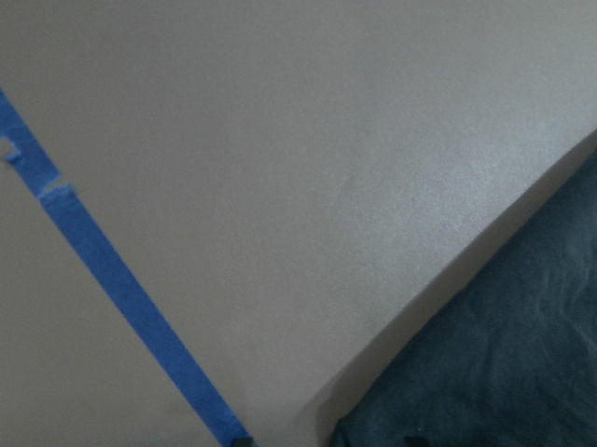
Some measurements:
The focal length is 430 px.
Point (244, 303) lies at roughly 161 mm from the camera.
Point (510, 357) lies at roughly 198 mm from the camera.
Point (596, 106) lies at roughly 227 mm from the camera.
Point (409, 46) lies at roughly 185 mm from the camera.
Point (289, 105) lies at roughly 165 mm from the camera.
Point (572, 85) lies at roughly 221 mm from the camera.
The distance from the camera to point (233, 133) is 157 mm.
